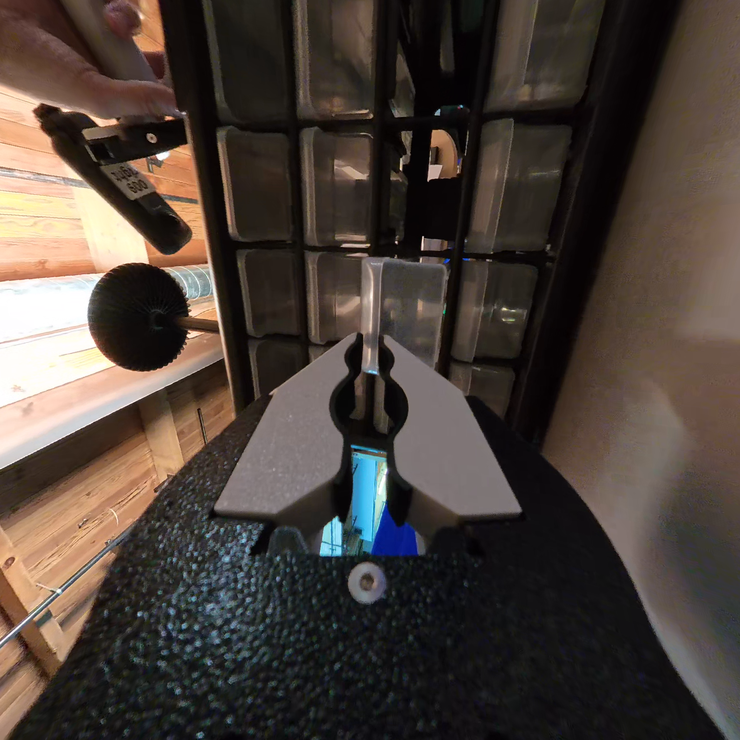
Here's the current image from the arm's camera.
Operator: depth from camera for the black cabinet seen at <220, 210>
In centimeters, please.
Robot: The black cabinet seen at <220, 210> sits 17.9 cm from the camera.
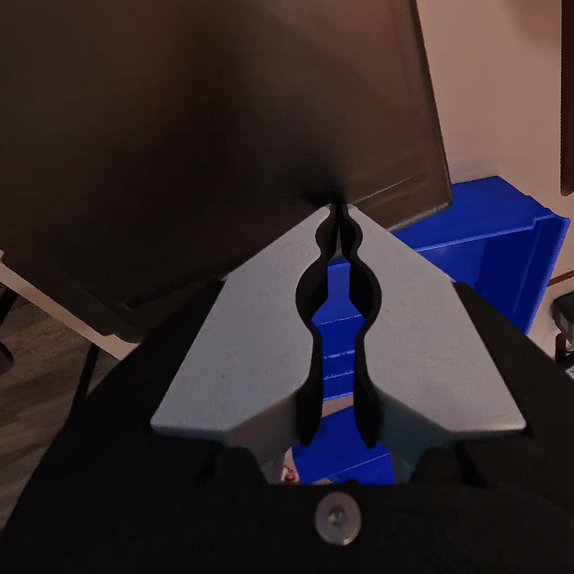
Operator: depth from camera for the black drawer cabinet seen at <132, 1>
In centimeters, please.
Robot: The black drawer cabinet seen at <132, 1> sits 9.9 cm from the camera.
